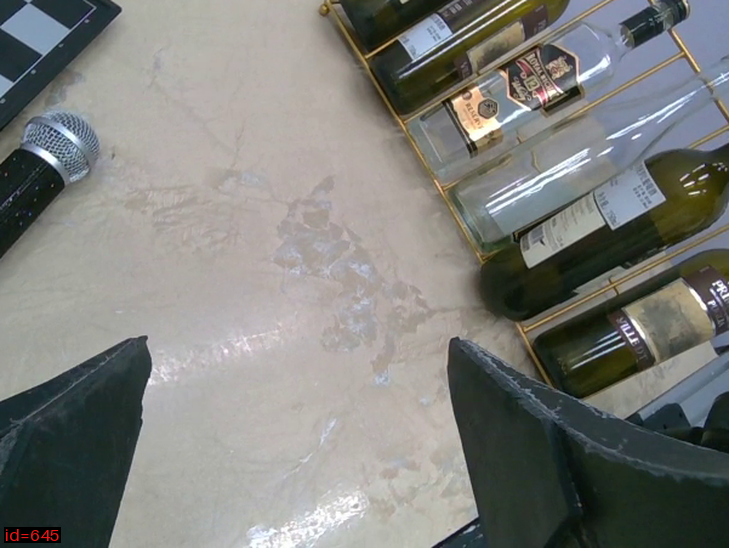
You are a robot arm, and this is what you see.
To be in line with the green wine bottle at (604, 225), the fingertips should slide 27 cm to the right.
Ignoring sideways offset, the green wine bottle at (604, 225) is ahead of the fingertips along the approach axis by 26 cm.
